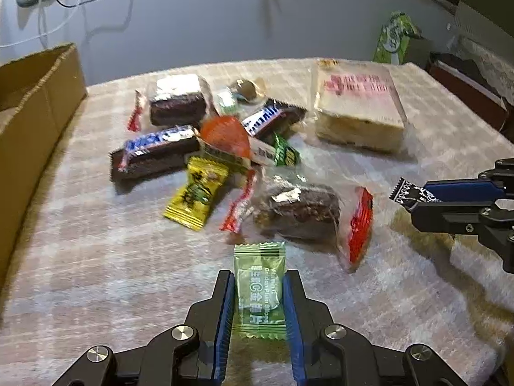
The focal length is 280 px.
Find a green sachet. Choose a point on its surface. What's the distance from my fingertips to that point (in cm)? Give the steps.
Where the fingertips would meet: pixel (258, 280), depth ≈ 13.1 cm
Green sachet: pixel (259, 296), depth ≈ 11.7 cm
Forward = object depth - fingertip depth = 11.7 - 13.1 = -1.4 cm
Right of the fingertips ≈ 0.0 cm
Down from the fingertips ≈ 0.4 cm
Total distance = sqrt(forward^2 + right^2 + down^2) = sqrt((-1.4)^2 + 0.0^2 + 0.4^2) = 1.5 cm
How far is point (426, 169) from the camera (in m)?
0.23
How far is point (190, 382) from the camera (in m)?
0.07
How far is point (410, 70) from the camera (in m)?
0.41
